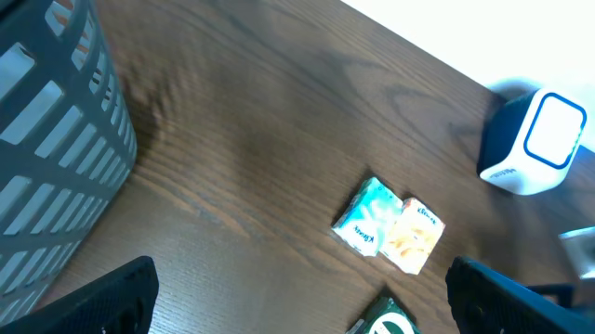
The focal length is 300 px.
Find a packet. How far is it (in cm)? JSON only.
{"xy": [368, 218], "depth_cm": 33.0}
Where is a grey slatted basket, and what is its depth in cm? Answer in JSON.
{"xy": [67, 131], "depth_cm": 18.4}
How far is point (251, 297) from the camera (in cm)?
31.1
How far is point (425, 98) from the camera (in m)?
0.431
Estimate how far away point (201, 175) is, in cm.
32.7
